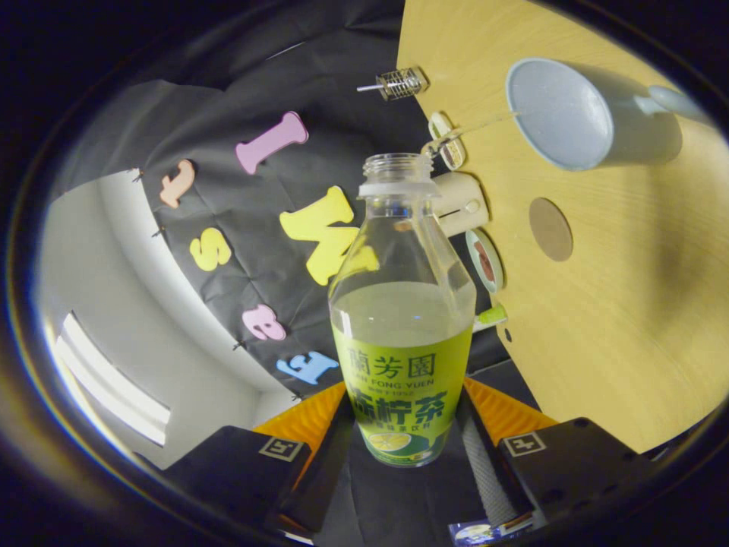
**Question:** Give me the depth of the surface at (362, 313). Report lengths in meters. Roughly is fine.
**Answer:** It's 0.08 m away.

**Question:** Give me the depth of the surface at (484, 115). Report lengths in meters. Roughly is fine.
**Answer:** It's 0.29 m away.

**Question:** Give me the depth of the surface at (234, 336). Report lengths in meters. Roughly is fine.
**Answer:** It's 1.28 m away.

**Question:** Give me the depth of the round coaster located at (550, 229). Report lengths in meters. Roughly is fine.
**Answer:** It's 0.27 m away.

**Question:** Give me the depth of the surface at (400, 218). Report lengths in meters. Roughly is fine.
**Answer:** It's 0.09 m away.

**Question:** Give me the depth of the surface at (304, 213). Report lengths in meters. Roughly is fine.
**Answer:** It's 0.85 m away.

